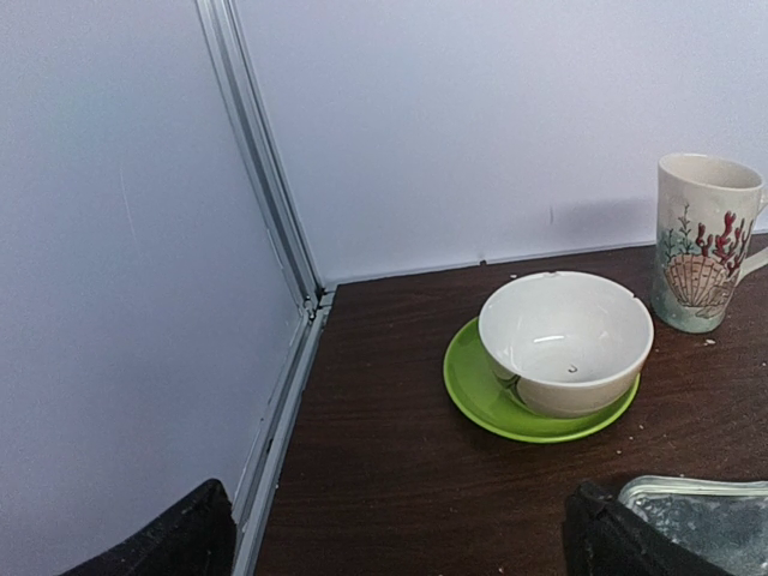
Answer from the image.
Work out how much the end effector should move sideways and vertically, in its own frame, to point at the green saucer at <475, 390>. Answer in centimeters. Shift 5.7 cm right and 9.3 cm down.
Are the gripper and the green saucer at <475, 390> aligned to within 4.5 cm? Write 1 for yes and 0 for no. 0
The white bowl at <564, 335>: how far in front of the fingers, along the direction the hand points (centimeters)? Approx. 19.4 cm.
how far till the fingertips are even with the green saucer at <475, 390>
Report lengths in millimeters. That'd be 173 mm.
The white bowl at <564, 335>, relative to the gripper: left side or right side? Looks like right.
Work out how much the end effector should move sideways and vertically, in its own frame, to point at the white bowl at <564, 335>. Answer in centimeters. Go 12.9 cm right and 5.9 cm down.
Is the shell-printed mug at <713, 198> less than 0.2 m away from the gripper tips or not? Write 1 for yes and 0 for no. 0
